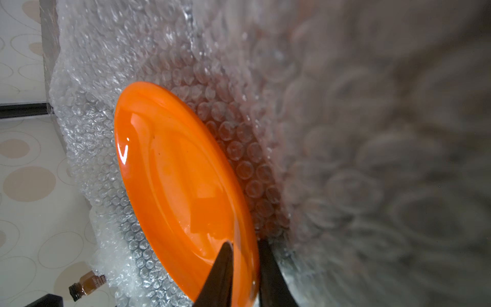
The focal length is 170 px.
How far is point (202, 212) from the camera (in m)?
0.120
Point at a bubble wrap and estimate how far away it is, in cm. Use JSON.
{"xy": [282, 63], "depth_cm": 6.0}
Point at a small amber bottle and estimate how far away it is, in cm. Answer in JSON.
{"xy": [91, 282], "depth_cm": 49.2}
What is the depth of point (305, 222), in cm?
7.5
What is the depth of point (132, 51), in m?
0.110
